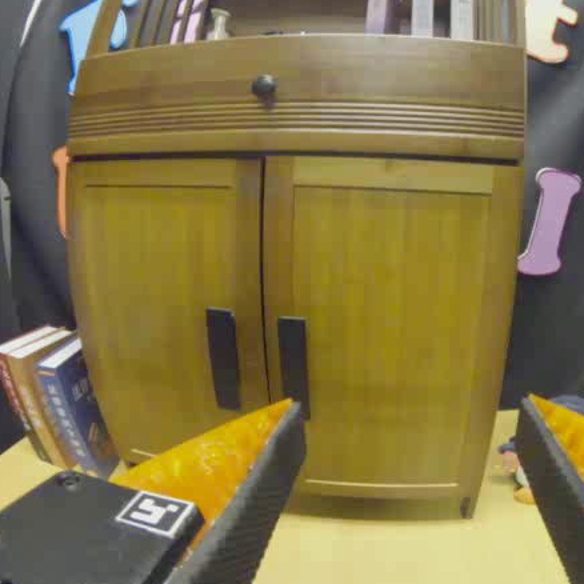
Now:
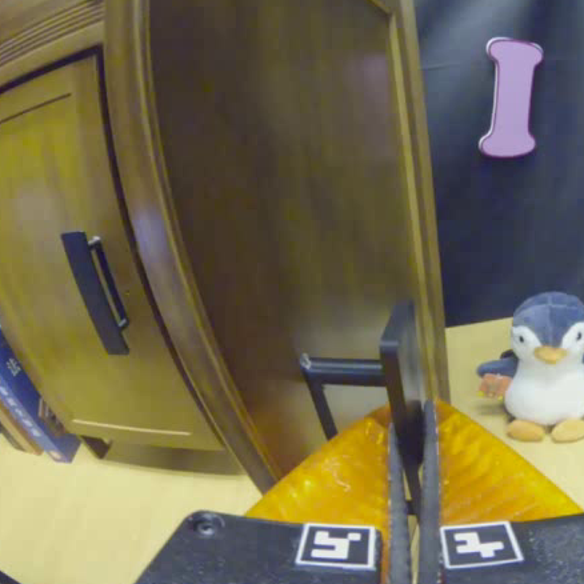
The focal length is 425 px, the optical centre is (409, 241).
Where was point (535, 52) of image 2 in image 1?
[575, 183]
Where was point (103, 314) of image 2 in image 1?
[227, 378]
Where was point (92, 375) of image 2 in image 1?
[176, 418]
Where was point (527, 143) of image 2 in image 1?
[554, 264]
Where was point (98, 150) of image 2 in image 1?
[248, 244]
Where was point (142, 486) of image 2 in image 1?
hidden
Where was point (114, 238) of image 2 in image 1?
[247, 317]
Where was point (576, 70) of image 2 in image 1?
out of view
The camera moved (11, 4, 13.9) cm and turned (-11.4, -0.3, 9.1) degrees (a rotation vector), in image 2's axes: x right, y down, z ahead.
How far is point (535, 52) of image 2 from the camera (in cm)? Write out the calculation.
Same point in image 1: (575, 183)
Lens distortion: too large to triangulate
Estimated depth ≈ 86.2 cm
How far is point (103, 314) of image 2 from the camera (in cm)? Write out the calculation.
Same point in image 1: (227, 378)
Lens distortion: too large to triangulate
Estimated depth ≈ 32.9 cm
